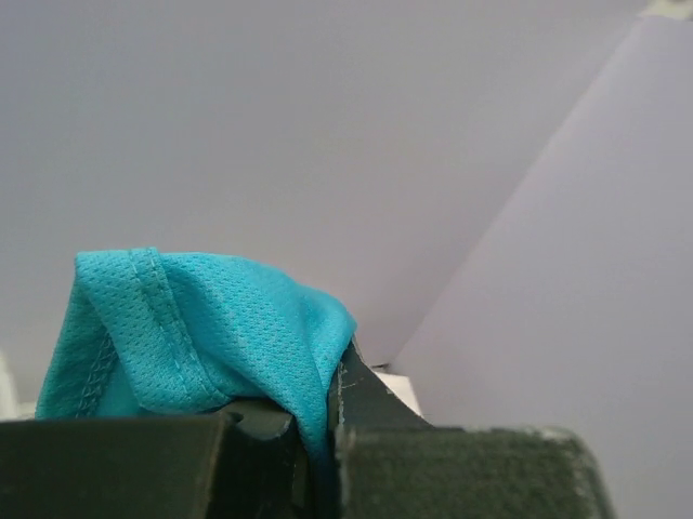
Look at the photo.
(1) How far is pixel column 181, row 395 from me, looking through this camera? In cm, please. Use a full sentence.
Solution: In camera coordinates, pixel column 181, row 395 has a depth of 8.9 cm.
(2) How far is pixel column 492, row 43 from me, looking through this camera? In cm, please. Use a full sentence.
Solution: In camera coordinates, pixel column 492, row 43 has a depth of 61.4 cm.
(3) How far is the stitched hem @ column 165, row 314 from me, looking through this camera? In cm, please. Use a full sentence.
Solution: In camera coordinates, the stitched hem @ column 165, row 314 has a depth of 8.9 cm.
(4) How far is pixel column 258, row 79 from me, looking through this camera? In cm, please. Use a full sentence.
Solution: In camera coordinates, pixel column 258, row 79 has a depth of 48.9 cm.
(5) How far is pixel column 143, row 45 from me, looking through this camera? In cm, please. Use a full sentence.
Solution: In camera coordinates, pixel column 143, row 45 has a depth of 41.5 cm.
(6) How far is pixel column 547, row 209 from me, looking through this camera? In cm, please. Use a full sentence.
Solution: In camera coordinates, pixel column 547, row 209 has a depth of 84.3 cm.
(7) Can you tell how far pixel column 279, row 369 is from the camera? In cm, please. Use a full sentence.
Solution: The depth of pixel column 279, row 369 is 8.6 cm.
